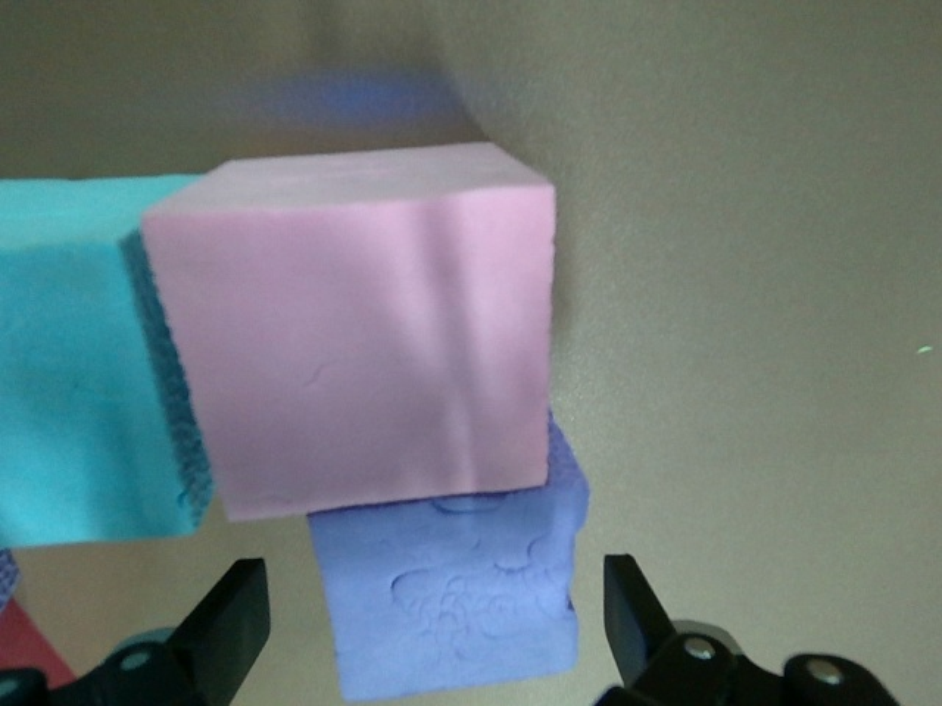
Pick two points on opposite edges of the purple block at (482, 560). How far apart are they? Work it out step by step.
Actual size ≈ 5.4 cm
Edges: (325, 590), (575, 543)
Size in pixels = √((575 − 325)² + (590 − 543)²) = 254 px
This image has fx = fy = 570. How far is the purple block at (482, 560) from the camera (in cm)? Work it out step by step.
Distance = focal length × actual size ÷ size in pixels = 570 × 5.4 ÷ 254 = 12.1 cm
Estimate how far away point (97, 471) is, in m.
0.100
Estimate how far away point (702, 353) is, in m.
0.176
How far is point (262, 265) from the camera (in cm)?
8.7
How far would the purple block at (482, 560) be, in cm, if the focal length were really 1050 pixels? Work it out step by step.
Distance = focal length × actual size ÷ size in pixels = 1050 × 5.4 ÷ 254 = 22.3 cm
